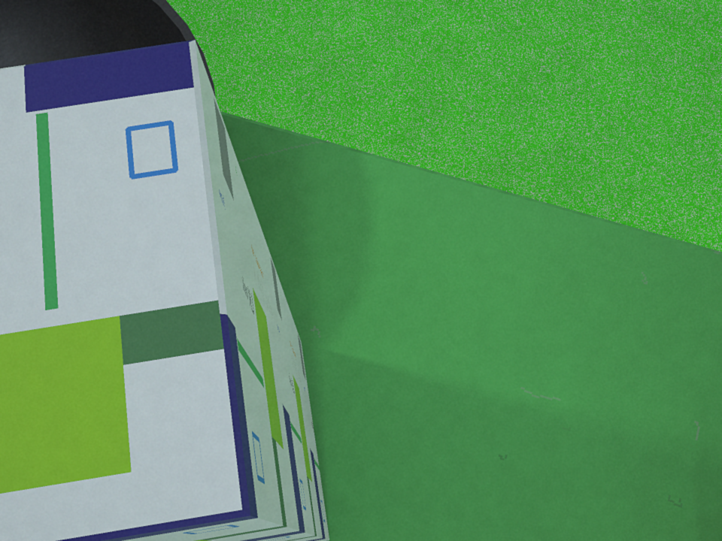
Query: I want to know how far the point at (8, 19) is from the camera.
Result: 30.9 cm.
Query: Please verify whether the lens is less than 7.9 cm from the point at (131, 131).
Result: Nope.
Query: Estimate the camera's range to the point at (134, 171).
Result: 11.7 cm.
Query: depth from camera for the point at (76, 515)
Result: 10.3 cm.
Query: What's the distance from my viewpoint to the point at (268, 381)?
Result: 15.3 cm.
